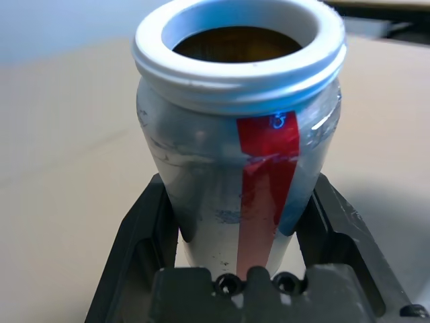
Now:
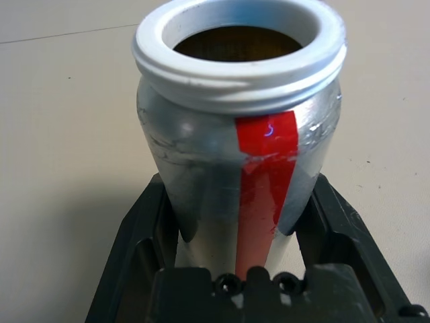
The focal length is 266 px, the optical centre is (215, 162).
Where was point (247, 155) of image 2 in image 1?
moved
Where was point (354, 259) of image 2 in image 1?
on the gripper
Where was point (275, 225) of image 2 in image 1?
on the gripper
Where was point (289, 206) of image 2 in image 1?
on the gripper
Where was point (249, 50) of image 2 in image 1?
moved
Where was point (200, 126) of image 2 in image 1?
moved
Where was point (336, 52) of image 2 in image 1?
on the gripper
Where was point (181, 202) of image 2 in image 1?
on the gripper
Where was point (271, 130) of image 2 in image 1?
moved
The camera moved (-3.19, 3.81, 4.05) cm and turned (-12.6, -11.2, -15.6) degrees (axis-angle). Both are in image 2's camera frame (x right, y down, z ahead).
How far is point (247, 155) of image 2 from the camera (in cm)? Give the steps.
In image 1: it moved, so can't triangulate
Estimated depth ≈ 5.7 cm
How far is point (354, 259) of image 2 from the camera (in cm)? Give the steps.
In image 1: it moves with the camera, so can't triangulate
Estimated depth ≈ 7.3 cm
